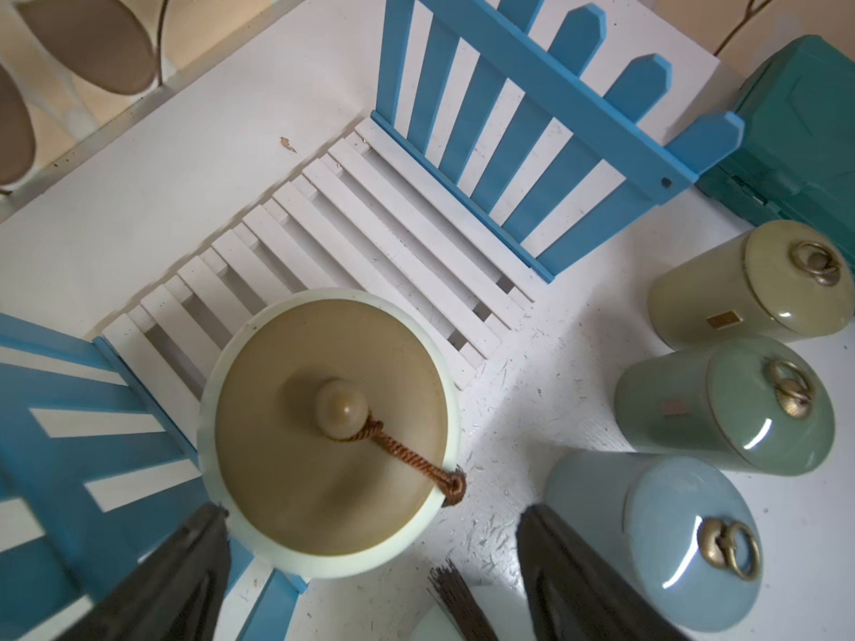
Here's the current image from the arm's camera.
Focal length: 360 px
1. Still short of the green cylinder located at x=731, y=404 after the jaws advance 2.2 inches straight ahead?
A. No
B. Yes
B. Yes
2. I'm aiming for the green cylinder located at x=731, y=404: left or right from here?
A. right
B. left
A. right
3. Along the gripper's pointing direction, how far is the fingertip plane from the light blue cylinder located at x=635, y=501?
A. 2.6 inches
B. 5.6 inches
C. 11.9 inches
A. 2.6 inches
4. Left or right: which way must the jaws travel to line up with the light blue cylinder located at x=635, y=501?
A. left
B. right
B. right
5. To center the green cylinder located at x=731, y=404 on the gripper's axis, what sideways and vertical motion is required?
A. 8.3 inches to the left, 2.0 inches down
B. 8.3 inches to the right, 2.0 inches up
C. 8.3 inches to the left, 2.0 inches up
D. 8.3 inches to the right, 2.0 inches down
D. 8.3 inches to the right, 2.0 inches down
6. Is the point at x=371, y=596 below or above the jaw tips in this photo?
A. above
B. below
B. below
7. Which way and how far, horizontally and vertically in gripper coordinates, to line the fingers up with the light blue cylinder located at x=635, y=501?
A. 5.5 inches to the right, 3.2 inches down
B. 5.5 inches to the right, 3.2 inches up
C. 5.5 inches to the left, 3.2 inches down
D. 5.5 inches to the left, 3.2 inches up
A. 5.5 inches to the right, 3.2 inches down
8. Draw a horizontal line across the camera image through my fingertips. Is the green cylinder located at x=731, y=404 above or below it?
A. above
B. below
A. above
